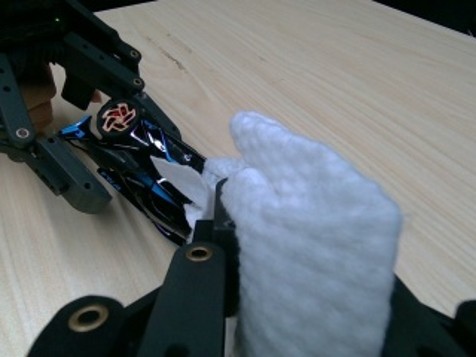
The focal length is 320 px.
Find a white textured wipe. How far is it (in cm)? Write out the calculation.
Location: (317, 217)
Endpoints: (237, 235), (399, 235)
Size in the image = 399 - 237 = 162 px
True size ≈ 3.5 cm
Depth = focal length * true size / size in the image = 320 * 3.5 / 162 = 6.9 cm
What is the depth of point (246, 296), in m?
0.076
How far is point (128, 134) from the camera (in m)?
0.161
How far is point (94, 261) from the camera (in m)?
0.174
